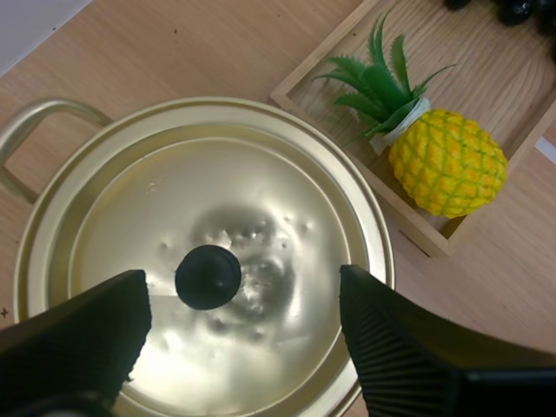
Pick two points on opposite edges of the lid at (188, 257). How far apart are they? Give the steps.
True span ≈ 16.9 cm
Edges: (18, 257), (392, 257)
Span in the image = 392 − 18 = 374 px
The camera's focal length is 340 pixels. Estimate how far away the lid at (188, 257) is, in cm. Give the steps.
Distance = focal length × true span ÷ span in the image = 340 × 16.9 ÷ 374 = 15.4 cm
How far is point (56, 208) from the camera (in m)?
0.15
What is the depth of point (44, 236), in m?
0.15
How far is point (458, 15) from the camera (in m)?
0.27
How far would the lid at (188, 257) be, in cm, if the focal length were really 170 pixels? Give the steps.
Distance = focal length × true span ÷ span in the image = 170 × 16.9 ÷ 374 = 7.7 cm
